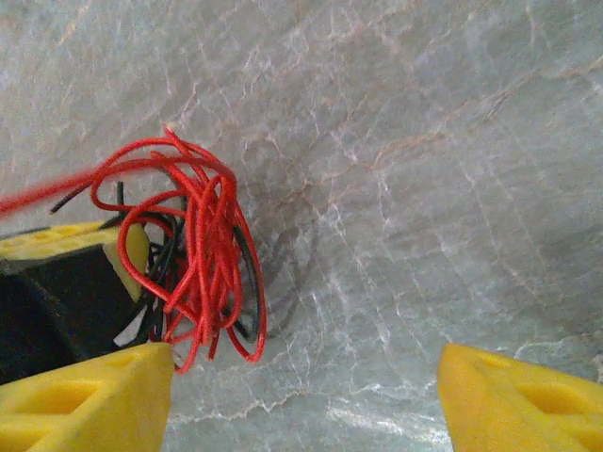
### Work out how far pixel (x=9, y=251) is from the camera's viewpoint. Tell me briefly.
The estimated depth of pixel (x=9, y=251) from the camera is 6.1 in.

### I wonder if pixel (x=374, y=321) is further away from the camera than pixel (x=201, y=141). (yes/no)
No

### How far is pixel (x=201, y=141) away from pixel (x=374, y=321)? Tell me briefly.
The segment joining pixel (x=201, y=141) and pixel (x=374, y=321) has a length of 5.5 in.

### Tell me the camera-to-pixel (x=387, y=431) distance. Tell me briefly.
The distance between the lens and pixel (x=387, y=431) is 5.7 in.

